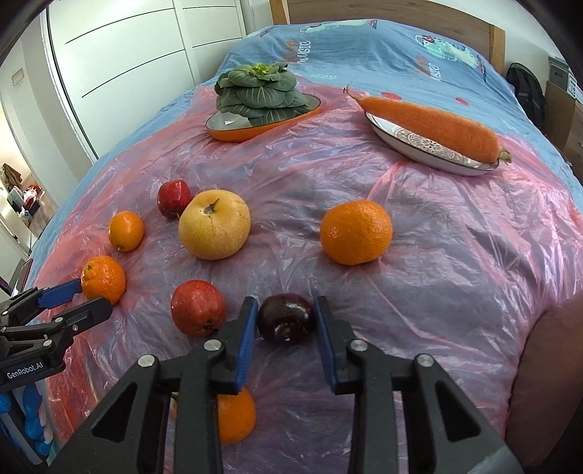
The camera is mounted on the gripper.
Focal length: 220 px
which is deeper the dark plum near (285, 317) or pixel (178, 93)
Pixel (178, 93) is the farther one.

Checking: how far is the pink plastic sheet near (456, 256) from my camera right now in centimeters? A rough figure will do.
11cm from the camera.

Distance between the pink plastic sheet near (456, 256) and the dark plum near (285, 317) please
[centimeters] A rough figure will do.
It's about 11cm.

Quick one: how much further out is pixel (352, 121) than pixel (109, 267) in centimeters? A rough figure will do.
About 9cm.

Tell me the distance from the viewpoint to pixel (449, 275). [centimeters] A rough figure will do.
Roughly 11cm.

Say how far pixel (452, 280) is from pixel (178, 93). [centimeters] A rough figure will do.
About 131cm.

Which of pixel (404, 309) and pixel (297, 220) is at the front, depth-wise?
Pixel (404, 309), I think.

